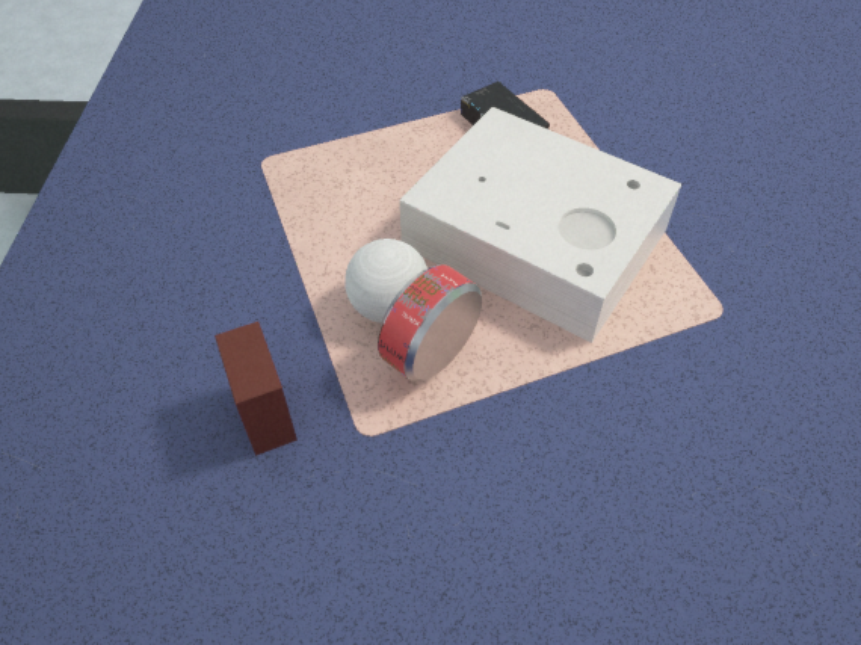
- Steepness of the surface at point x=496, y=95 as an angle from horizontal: 0°
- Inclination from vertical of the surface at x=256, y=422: 0°
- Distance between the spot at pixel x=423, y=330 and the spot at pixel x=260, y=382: 11.4 cm
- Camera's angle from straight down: 36°
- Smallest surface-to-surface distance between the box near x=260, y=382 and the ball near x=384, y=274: 7.5 cm
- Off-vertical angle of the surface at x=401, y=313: 53°
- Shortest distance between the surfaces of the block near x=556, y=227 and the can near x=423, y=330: 3.7 cm
